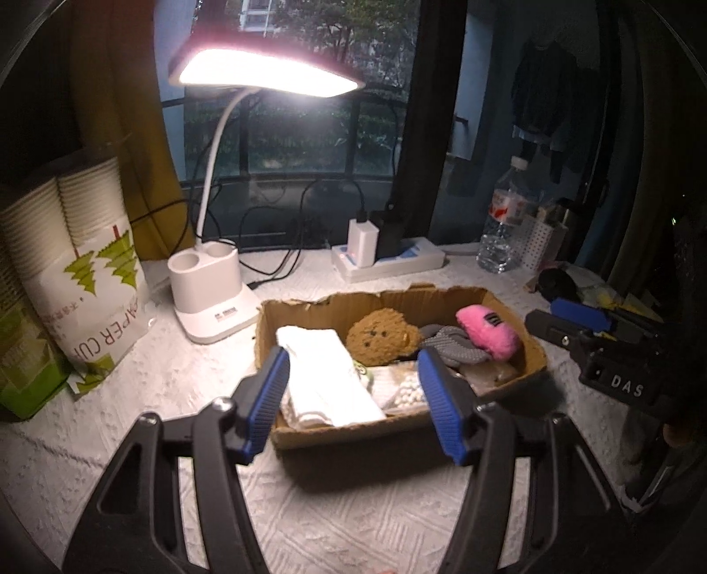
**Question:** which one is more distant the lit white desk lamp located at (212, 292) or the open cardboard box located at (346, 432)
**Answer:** the lit white desk lamp

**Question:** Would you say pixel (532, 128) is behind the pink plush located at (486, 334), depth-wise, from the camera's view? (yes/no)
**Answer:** yes

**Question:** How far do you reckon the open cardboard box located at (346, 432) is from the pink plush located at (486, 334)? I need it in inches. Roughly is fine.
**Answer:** 6 inches

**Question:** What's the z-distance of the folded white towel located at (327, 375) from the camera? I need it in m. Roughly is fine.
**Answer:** 0.21 metres

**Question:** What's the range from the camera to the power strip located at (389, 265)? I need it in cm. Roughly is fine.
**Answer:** 41 centimetres

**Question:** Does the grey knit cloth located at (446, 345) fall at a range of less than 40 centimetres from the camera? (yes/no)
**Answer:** yes

